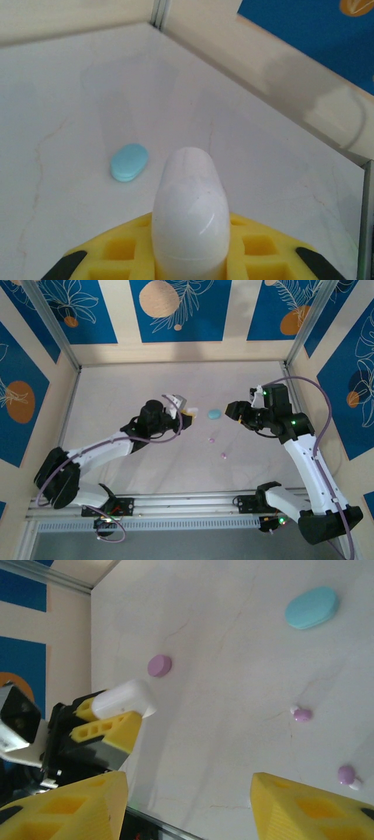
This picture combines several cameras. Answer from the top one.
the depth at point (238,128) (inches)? 18.9
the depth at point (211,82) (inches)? 22.5
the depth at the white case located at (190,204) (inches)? 2.3
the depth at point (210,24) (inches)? 25.7
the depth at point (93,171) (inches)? 12.5
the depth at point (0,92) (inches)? 14.0
